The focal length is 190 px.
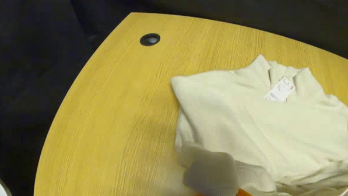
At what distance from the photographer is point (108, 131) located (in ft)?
1.179

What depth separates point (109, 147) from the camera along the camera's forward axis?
340 mm

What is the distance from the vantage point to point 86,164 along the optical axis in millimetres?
327

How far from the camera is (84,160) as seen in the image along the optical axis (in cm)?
33.1

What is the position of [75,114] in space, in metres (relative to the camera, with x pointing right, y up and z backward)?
(-0.235, -0.036, -0.393)

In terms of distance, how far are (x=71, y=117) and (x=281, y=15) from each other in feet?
2.018

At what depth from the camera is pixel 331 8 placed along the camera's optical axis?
30.6 centimetres

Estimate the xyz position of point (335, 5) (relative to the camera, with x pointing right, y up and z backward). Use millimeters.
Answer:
(383, 298, -289)

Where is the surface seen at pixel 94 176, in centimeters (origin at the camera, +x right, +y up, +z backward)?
(-16.5, -16.3, -31.1)

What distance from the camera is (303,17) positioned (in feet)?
1.243

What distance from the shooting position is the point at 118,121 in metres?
0.367

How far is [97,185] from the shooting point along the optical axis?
0.987ft

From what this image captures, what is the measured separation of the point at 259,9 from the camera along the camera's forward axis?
0.440 metres

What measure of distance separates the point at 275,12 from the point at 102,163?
23.24 inches
